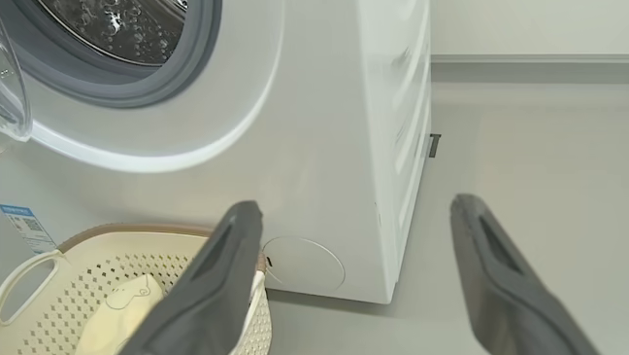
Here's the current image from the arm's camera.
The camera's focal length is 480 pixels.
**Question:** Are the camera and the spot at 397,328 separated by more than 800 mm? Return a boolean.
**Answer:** False

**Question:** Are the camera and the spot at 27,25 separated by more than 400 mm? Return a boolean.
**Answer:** True

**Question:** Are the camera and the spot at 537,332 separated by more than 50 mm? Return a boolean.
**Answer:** True

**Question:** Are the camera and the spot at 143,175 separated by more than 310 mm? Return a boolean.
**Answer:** True

